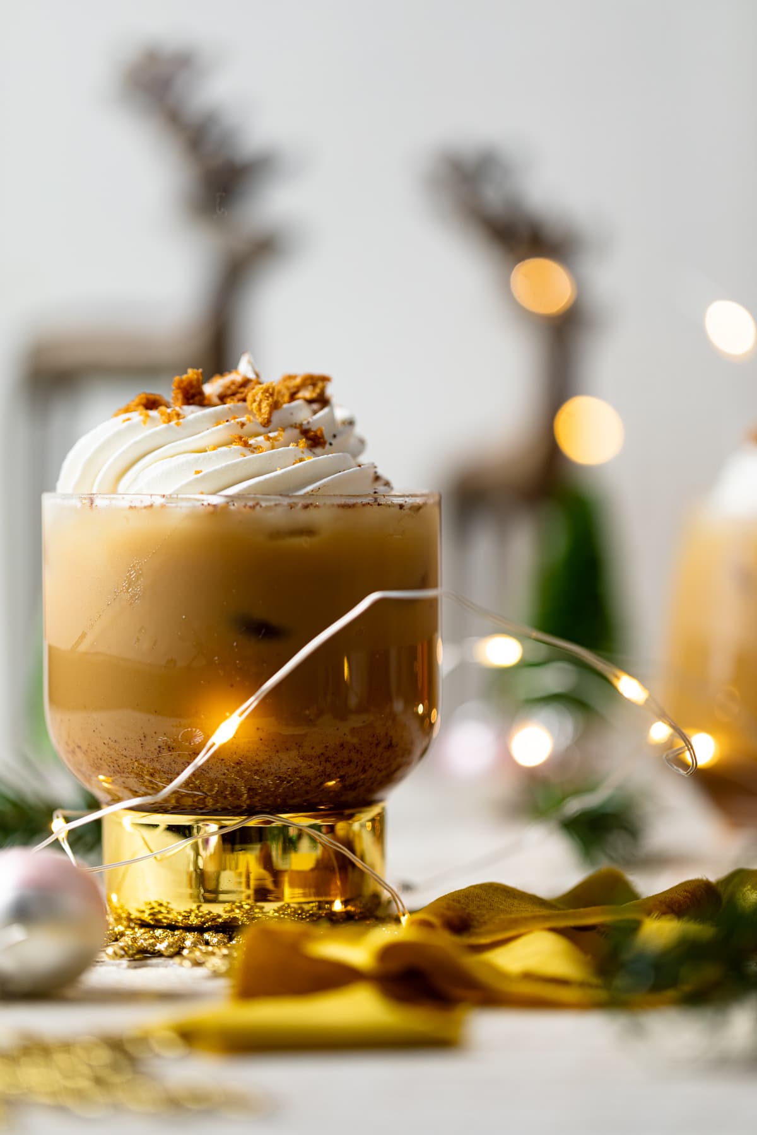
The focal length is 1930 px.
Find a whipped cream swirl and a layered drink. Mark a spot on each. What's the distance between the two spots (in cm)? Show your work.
Whipped cream swirl: at (224, 449), depth ≈ 40.8 cm
Layered drink: at (237, 603), depth ≈ 40.3 cm
Gap across the image ≈ 3.3 cm
Depth gap = 40.8 − 40.3 = 0.5 cm
Distance = √(gap across the image² + depth gap²) = √(3.3² + 0.5²) = 3.3 cm
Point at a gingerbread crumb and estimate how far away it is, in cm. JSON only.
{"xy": [285, 394], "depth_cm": 42.8}
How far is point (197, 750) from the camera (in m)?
0.41
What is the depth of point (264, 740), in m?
0.40
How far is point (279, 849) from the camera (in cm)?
41.3
